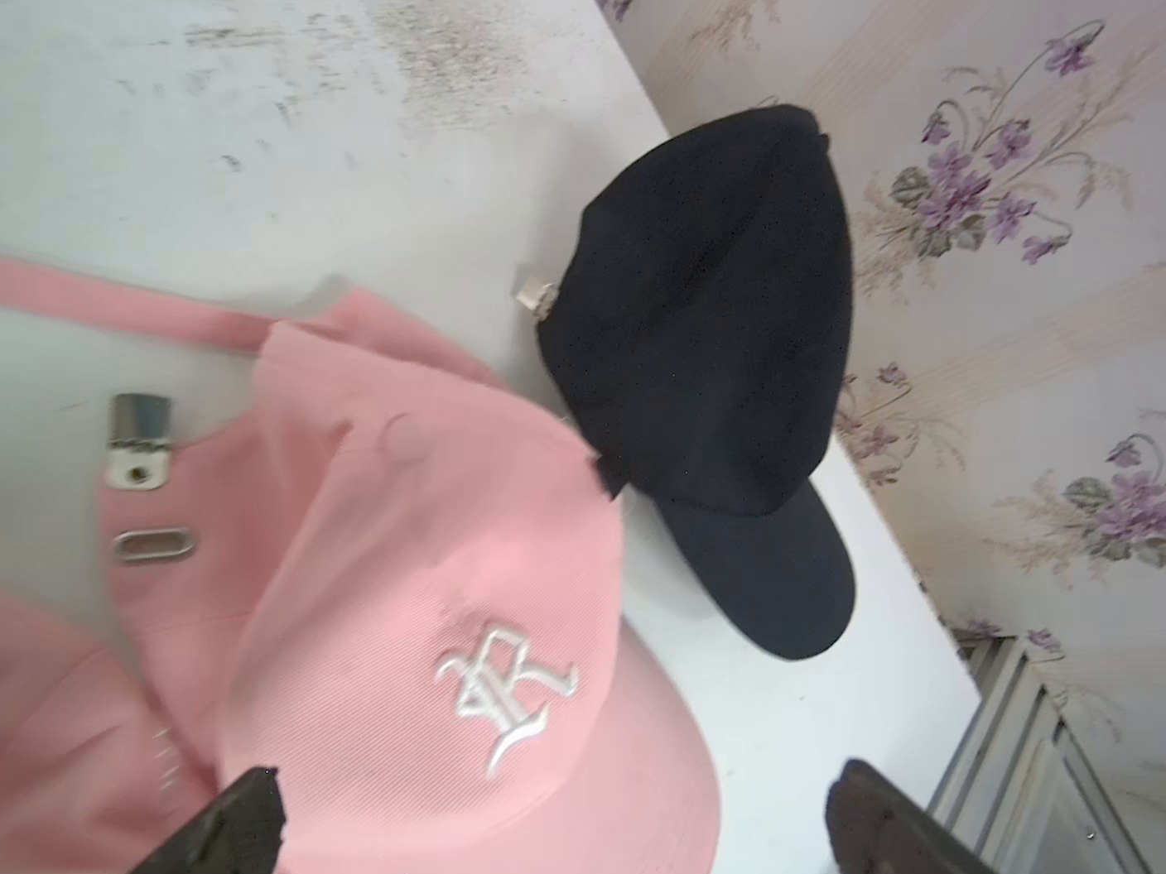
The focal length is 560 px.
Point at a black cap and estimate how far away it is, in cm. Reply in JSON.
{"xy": [694, 335], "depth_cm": 25.8}
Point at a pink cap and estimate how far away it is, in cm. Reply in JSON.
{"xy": [384, 639], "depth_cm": 18.9}
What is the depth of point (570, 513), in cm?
21.9
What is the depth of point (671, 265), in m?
0.26
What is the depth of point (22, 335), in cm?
20.6
